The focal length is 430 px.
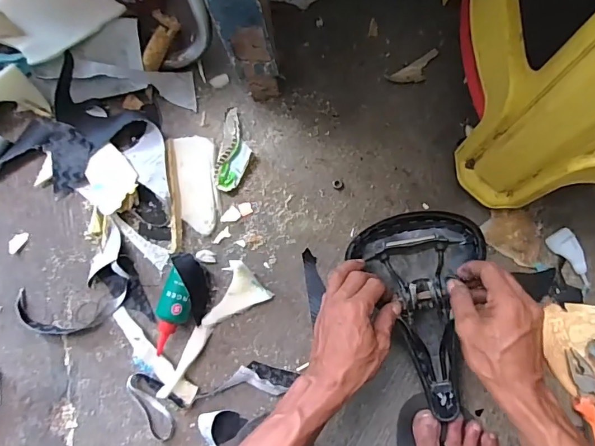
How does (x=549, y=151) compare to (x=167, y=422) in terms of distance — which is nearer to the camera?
(x=549, y=151)

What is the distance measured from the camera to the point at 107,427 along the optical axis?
56.8 centimetres

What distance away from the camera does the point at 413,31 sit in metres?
0.613

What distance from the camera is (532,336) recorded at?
1.255 feet

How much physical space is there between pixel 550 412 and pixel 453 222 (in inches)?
9.53

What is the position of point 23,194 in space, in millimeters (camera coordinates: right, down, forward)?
(-370, -39, 623)

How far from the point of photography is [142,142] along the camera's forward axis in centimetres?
61.4

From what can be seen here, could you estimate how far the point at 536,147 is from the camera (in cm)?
44.4

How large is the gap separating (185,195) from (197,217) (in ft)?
0.109

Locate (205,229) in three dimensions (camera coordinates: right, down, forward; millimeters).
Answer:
(-122, 9, 595)

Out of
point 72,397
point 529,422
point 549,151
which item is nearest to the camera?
point 529,422

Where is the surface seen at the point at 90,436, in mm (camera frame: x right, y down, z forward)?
(-257, 267, 567)

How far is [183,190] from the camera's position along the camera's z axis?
23.58 inches

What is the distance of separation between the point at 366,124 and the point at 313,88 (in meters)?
0.093

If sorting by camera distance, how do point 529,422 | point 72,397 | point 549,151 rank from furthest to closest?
1. point 72,397
2. point 549,151
3. point 529,422

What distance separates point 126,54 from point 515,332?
0.589 metres

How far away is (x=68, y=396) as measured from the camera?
1.886 feet

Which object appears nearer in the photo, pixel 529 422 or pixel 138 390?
pixel 529 422

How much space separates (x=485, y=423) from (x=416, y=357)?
0.444 feet

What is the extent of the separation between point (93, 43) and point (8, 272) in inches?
12.80

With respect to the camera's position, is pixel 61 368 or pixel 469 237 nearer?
pixel 469 237

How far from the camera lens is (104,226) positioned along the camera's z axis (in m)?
0.597

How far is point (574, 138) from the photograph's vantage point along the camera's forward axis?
0.395m
